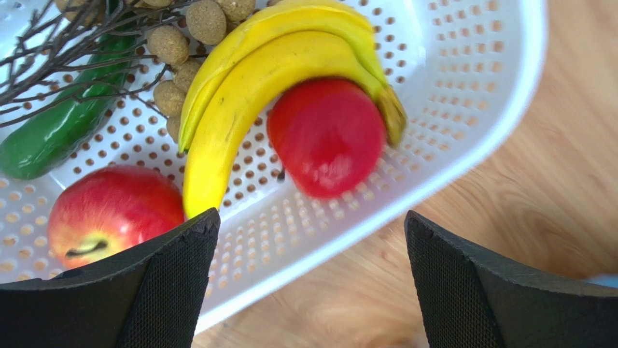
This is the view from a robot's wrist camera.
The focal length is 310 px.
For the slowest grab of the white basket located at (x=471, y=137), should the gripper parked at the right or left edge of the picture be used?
left

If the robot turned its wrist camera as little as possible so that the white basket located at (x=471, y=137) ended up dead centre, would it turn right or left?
right

